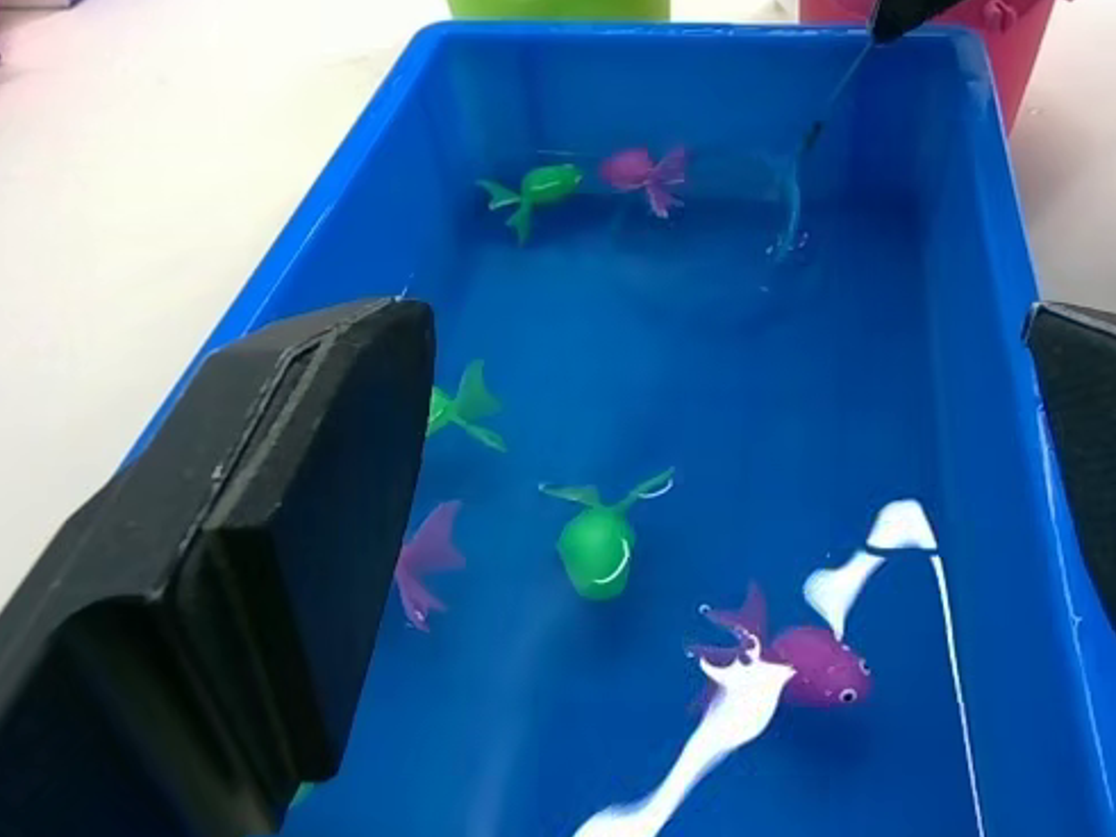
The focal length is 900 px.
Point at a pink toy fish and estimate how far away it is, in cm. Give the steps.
Location: (630, 171)
Opposite edges: (608, 183), (680, 183)
Span in the image = 680 − 608 = 72 px
Actual span ≈ 2.7 cm
Depth = focal length × actual span / span in the image = 900 × 2.7 / 72 = 33.8 cm
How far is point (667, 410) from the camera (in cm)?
25.8
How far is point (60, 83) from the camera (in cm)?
46.0
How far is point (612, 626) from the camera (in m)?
0.21
